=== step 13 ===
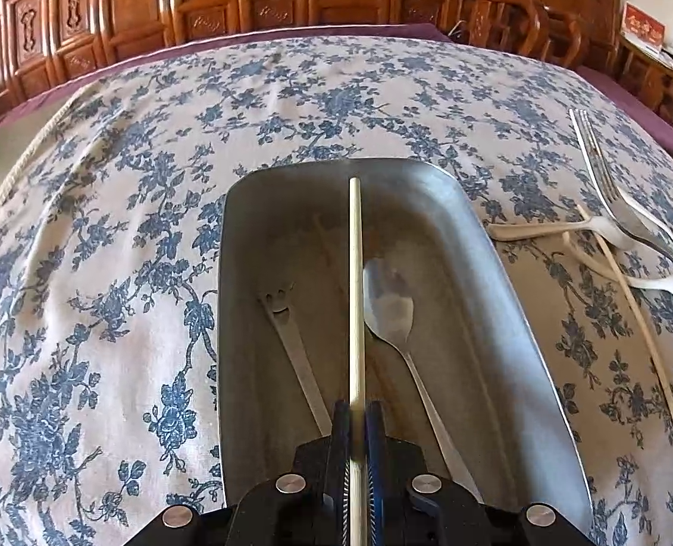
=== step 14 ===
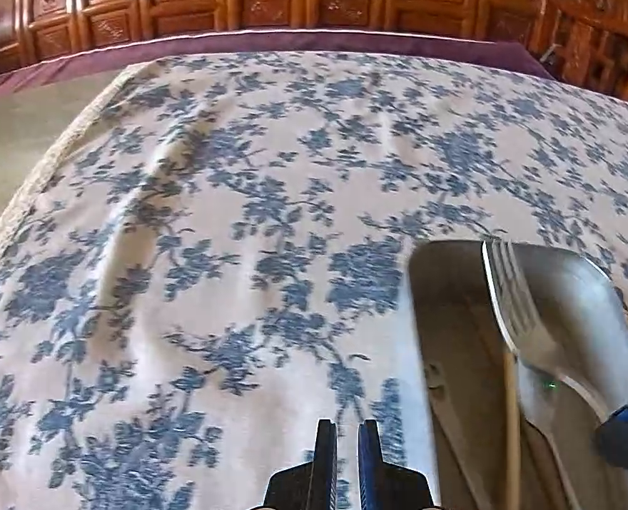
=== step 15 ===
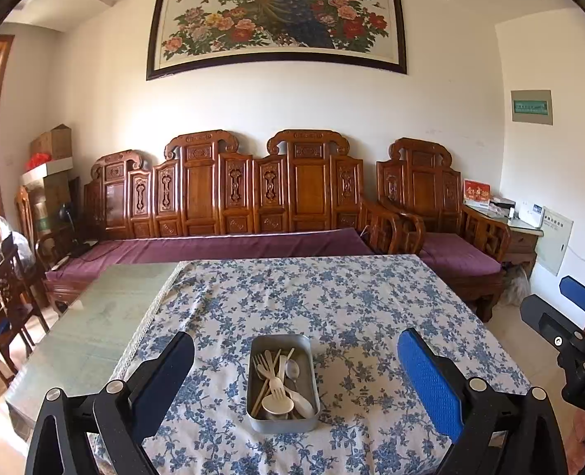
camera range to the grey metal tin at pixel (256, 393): 411 mm.
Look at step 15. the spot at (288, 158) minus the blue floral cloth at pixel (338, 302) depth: 848 mm.
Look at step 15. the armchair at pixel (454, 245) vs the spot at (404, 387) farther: The armchair at pixel (454, 245).
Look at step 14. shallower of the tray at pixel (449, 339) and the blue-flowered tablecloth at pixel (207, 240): The tray.
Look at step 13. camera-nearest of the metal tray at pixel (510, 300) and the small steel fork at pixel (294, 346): The metal tray.
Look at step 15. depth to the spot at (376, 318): 634 mm.
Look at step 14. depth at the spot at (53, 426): 198 mm.
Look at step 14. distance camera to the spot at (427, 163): 380 mm.
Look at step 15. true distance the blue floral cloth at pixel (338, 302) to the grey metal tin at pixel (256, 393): 373 mm.
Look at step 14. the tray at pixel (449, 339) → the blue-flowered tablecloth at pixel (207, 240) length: 176 mm.
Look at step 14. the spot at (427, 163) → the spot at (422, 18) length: 974 mm.
